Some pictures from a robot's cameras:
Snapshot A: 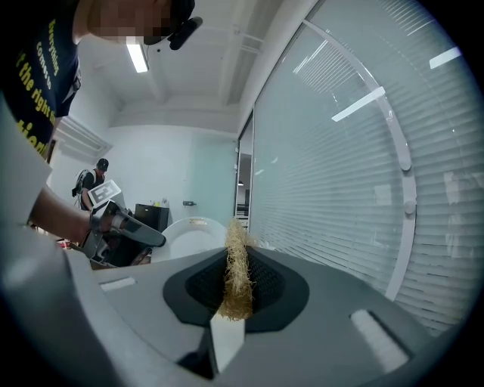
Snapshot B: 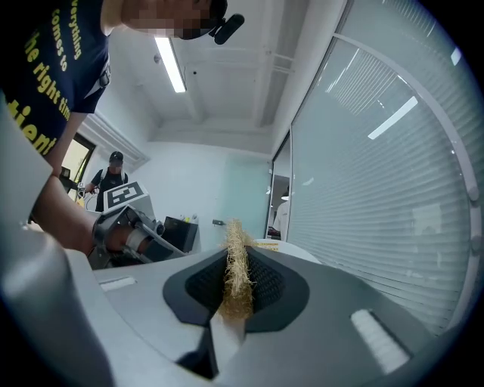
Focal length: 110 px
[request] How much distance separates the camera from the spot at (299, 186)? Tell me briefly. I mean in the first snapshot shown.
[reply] That's 21in.
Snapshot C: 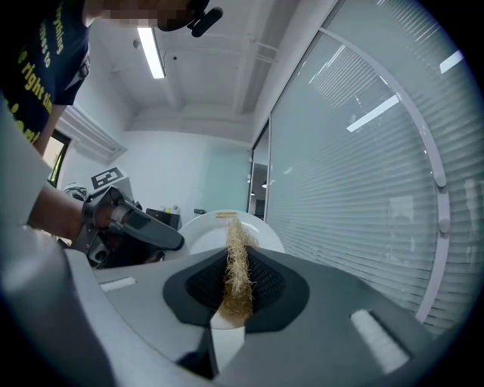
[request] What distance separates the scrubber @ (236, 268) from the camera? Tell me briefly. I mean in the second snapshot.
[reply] Approximately 3in.
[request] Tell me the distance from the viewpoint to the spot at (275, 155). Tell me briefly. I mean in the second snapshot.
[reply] Around 81in.
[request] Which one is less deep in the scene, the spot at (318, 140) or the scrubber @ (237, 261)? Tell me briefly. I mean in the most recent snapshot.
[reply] Pretty sure it's the scrubber @ (237, 261).
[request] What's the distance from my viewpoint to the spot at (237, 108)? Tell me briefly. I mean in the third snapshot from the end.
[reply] 97in from the camera.
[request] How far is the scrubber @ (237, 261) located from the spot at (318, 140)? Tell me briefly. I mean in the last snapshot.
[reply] Approximately 28in.
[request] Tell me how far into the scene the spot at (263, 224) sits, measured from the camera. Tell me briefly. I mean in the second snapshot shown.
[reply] Its depth is about 76in.
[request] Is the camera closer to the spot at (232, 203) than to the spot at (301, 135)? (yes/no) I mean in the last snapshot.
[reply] no
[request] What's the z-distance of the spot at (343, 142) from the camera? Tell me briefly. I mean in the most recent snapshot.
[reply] That's 15in.
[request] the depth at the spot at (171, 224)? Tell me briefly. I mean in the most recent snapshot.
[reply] About 60in.
